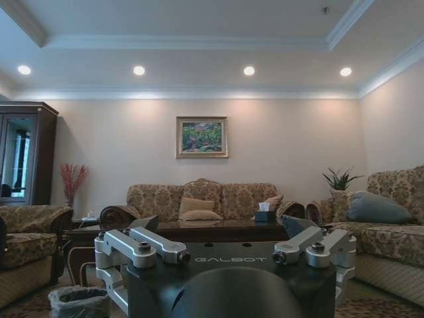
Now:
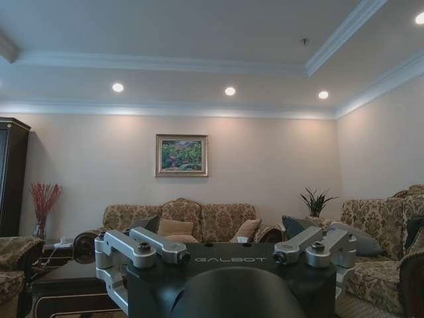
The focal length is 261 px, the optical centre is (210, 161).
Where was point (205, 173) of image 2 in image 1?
[225, 154]
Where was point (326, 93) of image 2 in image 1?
[348, 70]
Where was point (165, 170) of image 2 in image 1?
[186, 152]
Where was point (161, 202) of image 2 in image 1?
[182, 182]
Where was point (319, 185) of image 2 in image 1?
[342, 164]
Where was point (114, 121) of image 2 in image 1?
[136, 105]
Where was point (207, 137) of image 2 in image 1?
[226, 119]
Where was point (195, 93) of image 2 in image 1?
[214, 74]
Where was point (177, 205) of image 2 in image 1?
[198, 184]
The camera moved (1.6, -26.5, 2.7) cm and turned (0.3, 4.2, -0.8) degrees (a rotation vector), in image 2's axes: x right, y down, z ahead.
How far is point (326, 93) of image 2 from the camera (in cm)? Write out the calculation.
Same point in image 1: (348, 70)
Lens distortion: small
Without the rotation = (348, 70) rotated by (-0.3, -4.2, 0.8) degrees = (325, 76)
Disparity in y = 76 - 93 = -17 px
Pixels from centre = 76 - 161 = -85 px
Depth = (focal length * move down - pixels from centre * move ahead) / disparity = (261 * (-26.5) - (-85) * 2.7) / (-17) = (-6916.5 - (-229.5)) / (-17) = -6687 / (-17) = 393.4 cm
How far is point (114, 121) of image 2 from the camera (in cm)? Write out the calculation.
Same point in image 1: (136, 105)
Lens distortion: small
Without the rotation = (136, 105) rotated by (-0.3, -4.2, 0.8) degrees = (116, 104)
Disparity in y = 104 - 121 = -17 px
Pixels from centre = 104 - 161 = -57 px
Depth = (focal length * move down - pixels from centre * move ahead) / disparity = (261 * (-26.5) - (-57) * 2.7) / (-17) = (-6916.5 - (-153.9)) / (-17) = -6762.6 / (-17) = 397.8 cm
